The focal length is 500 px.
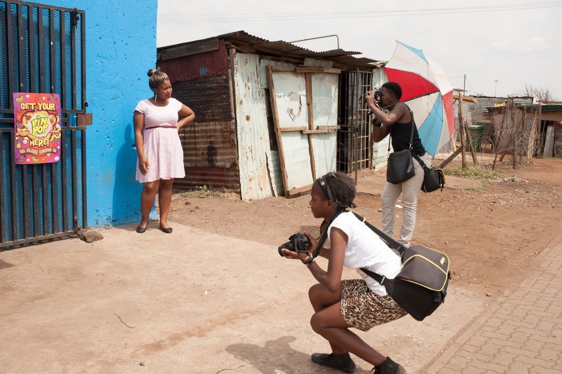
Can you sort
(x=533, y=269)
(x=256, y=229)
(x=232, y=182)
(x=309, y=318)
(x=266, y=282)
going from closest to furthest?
1. (x=309, y=318)
2. (x=266, y=282)
3. (x=533, y=269)
4. (x=256, y=229)
5. (x=232, y=182)

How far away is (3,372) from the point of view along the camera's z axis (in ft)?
9.16

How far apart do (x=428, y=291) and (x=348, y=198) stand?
2.20 ft

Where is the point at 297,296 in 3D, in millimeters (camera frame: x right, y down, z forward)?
(146, 962, 4352)

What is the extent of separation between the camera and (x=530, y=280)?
5.32 m

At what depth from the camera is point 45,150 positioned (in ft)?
16.0

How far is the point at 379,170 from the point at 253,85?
21.1 feet

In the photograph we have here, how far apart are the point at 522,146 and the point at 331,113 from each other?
9639 mm

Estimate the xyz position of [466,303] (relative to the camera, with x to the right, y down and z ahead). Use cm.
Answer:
(168, 106, 451)

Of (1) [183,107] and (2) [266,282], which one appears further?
(1) [183,107]

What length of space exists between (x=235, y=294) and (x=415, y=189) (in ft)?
7.69

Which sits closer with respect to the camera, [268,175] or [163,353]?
[163,353]

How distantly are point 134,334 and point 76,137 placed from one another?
8.84ft

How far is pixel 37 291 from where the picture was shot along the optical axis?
3975 millimetres

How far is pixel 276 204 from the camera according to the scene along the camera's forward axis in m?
8.95

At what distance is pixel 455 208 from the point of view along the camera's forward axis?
30.7 ft

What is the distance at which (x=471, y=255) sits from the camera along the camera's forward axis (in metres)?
6.18

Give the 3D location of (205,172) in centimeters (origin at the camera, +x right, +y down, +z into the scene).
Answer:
(-140, -28, 926)

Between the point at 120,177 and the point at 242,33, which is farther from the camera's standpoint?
the point at 242,33

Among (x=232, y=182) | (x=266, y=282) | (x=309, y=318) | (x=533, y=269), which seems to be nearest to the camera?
(x=309, y=318)

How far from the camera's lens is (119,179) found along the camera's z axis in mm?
5863

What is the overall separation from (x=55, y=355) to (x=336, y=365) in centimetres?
173

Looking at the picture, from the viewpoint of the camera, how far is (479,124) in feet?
84.1
